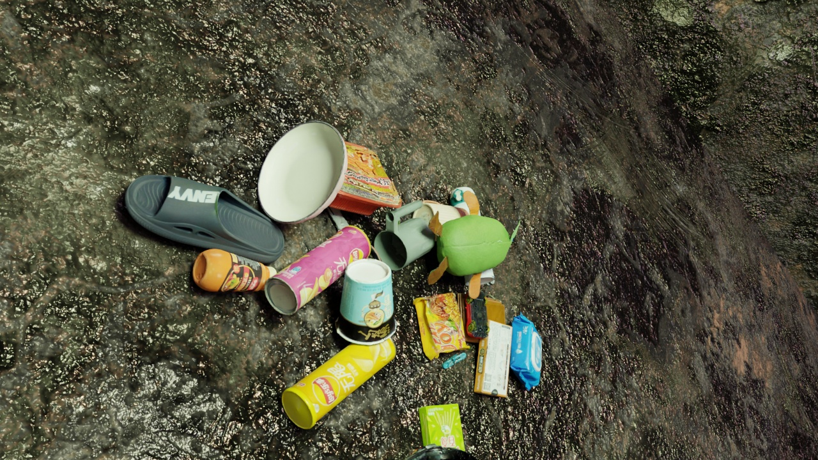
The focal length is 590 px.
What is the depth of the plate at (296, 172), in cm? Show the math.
Opposite edges: (304, 123), (303, 222)
True size ≈ 17.4 cm
Size in the image = √((304 − 303)² + (222 − 123)²) = 99 px
Depth = focal length × true size ÷ size in the image = 590 × 17.4 ÷ 99 = 103.7 cm
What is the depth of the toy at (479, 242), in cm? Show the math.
Opposite edges: (478, 205), (428, 282)
True size ≈ 19.3 cm
Size in the image = √((478 − 428)² + (282 − 205)²) = 92 px
Depth = focal length × true size ÷ size in the image = 590 × 19.3 ÷ 92 = 123.8 cm
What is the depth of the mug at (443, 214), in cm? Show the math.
Opposite edges: (422, 202), (468, 214)
True size ≈ 10.4 cm
Size in the image = √((468 − 422)² + (214 − 202)²) = 48 px
Depth = focal length × true size ÷ size in the image = 590 × 10.4 ÷ 48 = 127.8 cm
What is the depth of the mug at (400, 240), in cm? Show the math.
Opposite edges: (373, 247), (428, 224)
True size ≈ 12.0 cm
Size in the image = √((428 − 373)² + (247 − 224)²) = 60 px
Depth = focal length × true size ÷ size in the image = 590 × 12.0 ÷ 60 = 118.0 cm
